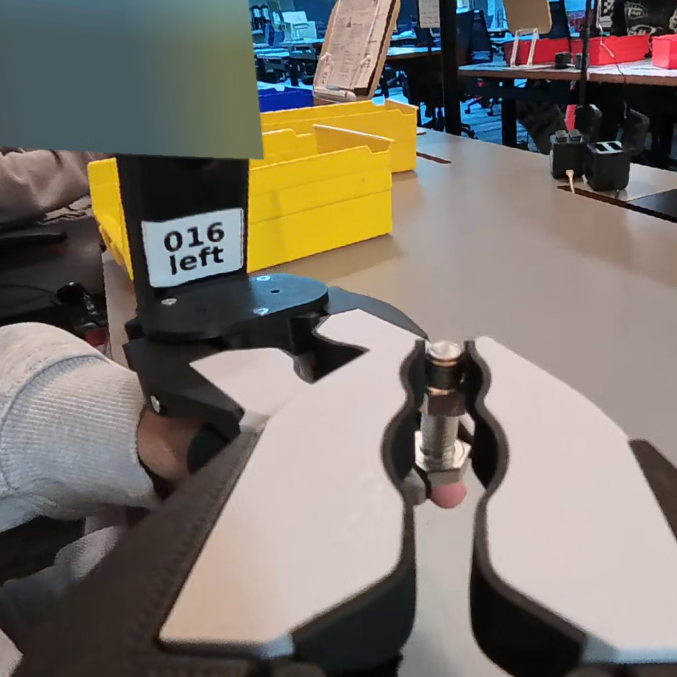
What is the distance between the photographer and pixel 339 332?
0.686ft

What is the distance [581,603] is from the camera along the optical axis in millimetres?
63

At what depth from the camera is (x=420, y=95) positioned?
4393 millimetres

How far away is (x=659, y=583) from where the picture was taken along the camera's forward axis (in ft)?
0.21

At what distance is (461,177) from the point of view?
0.90 meters

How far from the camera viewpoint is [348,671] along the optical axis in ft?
0.23

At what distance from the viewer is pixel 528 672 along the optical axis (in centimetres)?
6.8

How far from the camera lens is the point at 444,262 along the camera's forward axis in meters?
0.58

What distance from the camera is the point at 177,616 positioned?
0.229 ft

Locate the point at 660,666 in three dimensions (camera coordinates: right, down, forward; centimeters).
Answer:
(3.6, 3.6, 5.5)
